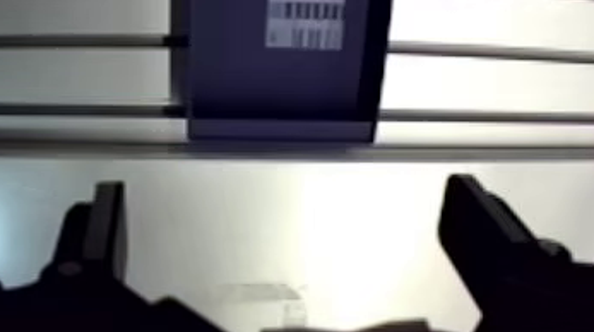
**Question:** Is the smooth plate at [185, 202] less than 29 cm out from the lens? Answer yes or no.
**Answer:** no

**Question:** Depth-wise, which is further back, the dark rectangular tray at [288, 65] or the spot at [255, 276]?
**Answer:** the spot at [255, 276]

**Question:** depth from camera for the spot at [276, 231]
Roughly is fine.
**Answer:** about 49 cm

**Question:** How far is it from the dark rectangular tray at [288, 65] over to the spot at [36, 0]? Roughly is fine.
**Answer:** about 17 cm

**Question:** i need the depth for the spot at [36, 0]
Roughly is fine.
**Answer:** about 39 cm

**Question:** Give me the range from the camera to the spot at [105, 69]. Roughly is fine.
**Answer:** about 42 cm

